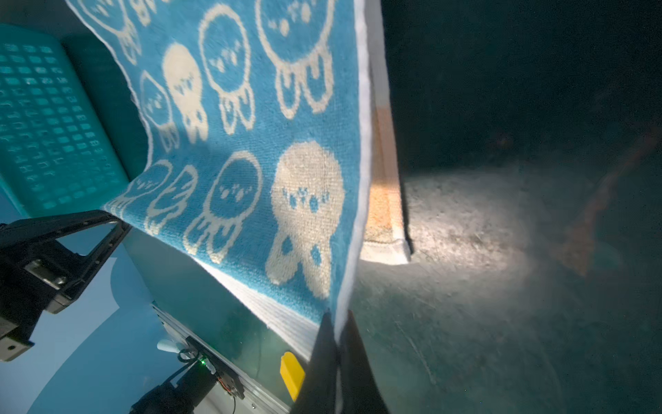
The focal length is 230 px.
[request] Say which is more distant from the camera: the orange towel at [384, 200] or the surface at [384, 368].
[reply] The surface at [384, 368]
[request] Give me the depth of the surface at [130, 401].
[reply] 26.3 inches
[request] How much farther than the surface at [530, 107] is the surface at [219, 157] from the camera?
[reply] 3.2 inches
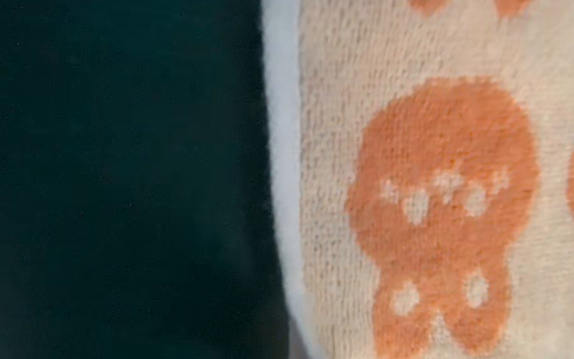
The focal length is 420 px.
[request] Give me the depth of the surface at [548, 9].
[reply] 3.6 inches
